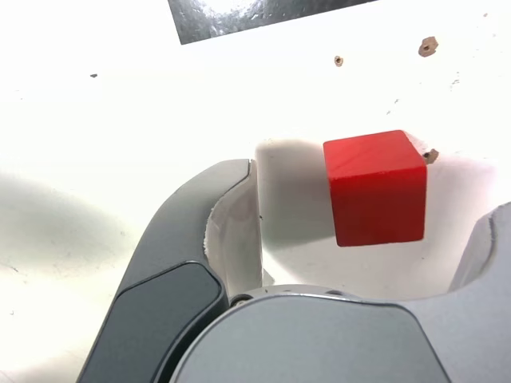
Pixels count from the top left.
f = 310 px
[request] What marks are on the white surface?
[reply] Small brown chips and dark specks
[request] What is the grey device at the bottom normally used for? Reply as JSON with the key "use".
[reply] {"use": "gripping and picking up objects"}
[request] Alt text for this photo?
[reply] A red cube sits on a worn white surface between two grey jaws.
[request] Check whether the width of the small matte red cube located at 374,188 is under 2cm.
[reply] No
